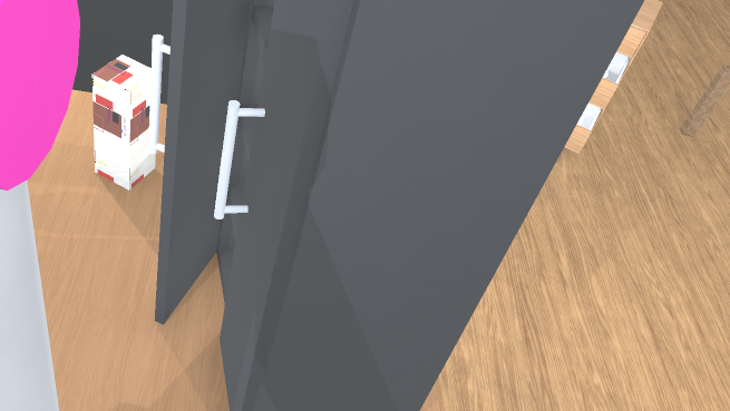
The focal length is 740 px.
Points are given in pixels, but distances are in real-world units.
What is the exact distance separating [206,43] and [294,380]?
373mm

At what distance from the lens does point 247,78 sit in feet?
2.938

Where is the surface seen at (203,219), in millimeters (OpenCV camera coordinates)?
(-217, 19, 987)

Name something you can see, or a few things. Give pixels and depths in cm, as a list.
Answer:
- box (122, 121): 108.3 cm

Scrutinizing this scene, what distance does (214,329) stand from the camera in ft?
3.349

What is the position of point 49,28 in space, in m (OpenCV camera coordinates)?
(-0.133, -0.075, 0.308)

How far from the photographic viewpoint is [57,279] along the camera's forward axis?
3.337ft

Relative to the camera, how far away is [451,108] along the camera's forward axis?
0.582 m

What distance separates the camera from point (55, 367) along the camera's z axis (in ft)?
3.023

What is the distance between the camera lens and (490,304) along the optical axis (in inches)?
90.29

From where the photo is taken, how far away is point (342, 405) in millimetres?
883

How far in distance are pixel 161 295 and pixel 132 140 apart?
10.74 inches

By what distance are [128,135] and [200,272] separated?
232 mm

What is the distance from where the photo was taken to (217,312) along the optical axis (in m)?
1.042
